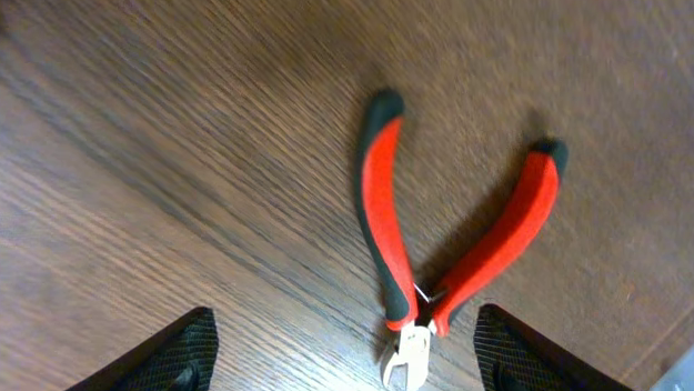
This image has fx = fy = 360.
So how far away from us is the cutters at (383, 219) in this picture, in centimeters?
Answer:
11.9cm.
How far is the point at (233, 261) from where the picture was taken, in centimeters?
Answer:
12.2cm.
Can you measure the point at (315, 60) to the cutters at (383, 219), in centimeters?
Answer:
5.6cm.
